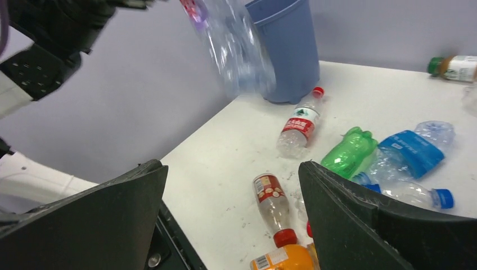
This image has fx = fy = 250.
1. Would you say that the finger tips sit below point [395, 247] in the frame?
no
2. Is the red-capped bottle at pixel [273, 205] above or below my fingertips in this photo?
below
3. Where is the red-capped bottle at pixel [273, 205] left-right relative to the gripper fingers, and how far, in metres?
0.072 metres right
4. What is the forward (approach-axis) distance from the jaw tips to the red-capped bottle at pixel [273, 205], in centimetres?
roughly 11.1 centimetres
